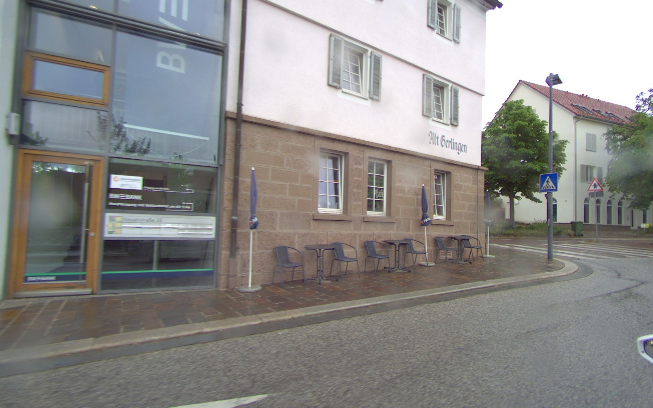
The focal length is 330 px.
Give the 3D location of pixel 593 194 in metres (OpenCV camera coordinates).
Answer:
(26.07, -1.12, 32.97)

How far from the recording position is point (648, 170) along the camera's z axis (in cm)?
1803

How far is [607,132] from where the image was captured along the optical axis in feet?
92.0

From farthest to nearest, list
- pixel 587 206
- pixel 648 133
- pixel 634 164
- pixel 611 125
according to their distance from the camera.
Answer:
pixel 587 206 > pixel 611 125 > pixel 634 164 > pixel 648 133

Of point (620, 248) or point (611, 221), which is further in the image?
point (611, 221)

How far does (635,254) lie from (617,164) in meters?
9.78

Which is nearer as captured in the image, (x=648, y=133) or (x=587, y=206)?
(x=648, y=133)

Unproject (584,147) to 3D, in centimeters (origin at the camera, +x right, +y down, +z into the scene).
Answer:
(2516, -561, 3293)

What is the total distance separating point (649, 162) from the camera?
1681 cm

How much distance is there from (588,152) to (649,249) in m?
23.5

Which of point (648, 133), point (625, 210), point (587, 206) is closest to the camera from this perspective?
point (648, 133)

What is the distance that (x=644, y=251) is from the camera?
1301cm

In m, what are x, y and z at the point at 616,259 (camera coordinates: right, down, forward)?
(9.38, 1.65, 10.92)

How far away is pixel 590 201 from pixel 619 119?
927 cm

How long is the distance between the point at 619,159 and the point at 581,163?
17.6 metres

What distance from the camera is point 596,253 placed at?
12.3 meters

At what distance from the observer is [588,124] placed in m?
33.0

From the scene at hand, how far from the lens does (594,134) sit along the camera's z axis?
109 feet

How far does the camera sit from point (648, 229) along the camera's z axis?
25582mm

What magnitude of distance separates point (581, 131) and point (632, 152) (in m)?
20.0

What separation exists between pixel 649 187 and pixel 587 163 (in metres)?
19.4

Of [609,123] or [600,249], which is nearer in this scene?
[600,249]

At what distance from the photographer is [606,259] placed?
10.7 metres
